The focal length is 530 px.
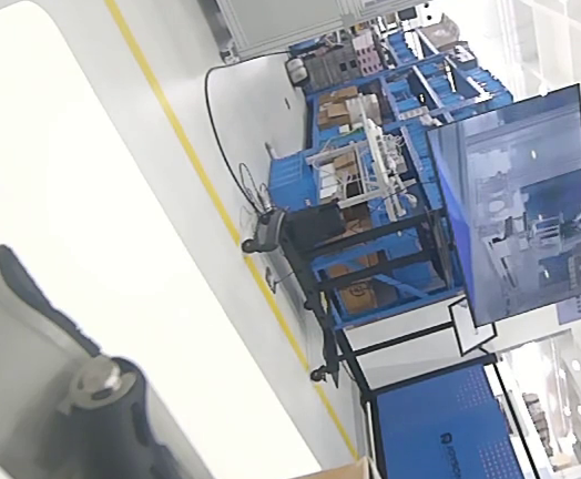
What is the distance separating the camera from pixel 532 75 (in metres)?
5.54

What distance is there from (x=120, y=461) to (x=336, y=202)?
2.89m

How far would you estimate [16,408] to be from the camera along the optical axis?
0.09 meters

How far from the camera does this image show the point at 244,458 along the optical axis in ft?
1.87

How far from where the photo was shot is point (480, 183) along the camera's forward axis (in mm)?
2701

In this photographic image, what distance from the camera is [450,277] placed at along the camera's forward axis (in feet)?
10.42

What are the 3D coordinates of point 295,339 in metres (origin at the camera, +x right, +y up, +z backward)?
(0.032, -0.576, -3.130)

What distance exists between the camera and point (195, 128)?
2.63 meters

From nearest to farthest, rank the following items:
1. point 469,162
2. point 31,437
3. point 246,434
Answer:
point 31,437 → point 246,434 → point 469,162

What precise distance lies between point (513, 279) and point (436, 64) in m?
3.25

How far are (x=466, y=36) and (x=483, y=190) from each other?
370.5 cm

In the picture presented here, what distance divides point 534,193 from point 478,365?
1864 millimetres

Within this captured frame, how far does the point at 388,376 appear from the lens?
13.997ft

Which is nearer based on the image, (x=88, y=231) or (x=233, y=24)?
(x=88, y=231)

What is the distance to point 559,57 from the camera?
5.31 meters

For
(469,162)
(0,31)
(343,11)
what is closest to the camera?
(0,31)

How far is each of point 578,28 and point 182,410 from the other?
19.925ft

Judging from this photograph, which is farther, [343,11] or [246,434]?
[343,11]

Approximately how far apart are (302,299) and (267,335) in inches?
31.56

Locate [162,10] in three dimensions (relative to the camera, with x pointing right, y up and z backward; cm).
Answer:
(-60.0, 108.4, -264.8)

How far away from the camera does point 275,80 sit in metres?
4.86

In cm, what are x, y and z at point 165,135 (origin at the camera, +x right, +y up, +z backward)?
(-50.8, 43.1, -234.5)

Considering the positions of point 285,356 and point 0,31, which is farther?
point 285,356
